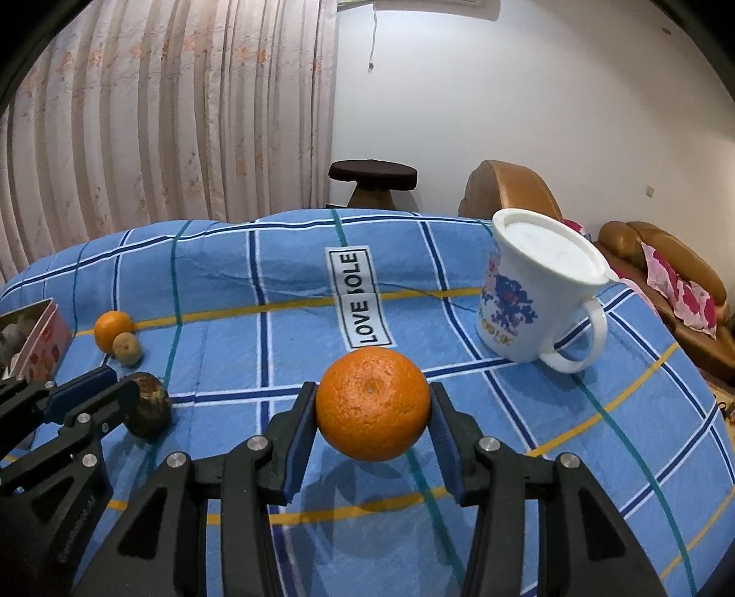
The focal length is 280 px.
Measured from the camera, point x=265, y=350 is 7.6 inches away.
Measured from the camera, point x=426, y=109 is 68.4 inches away.
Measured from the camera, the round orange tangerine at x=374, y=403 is 3.7 inches away.
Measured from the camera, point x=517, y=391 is 7.2 inches away.
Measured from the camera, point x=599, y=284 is 5.3 inches away.
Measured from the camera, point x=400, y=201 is 88.8 inches away.
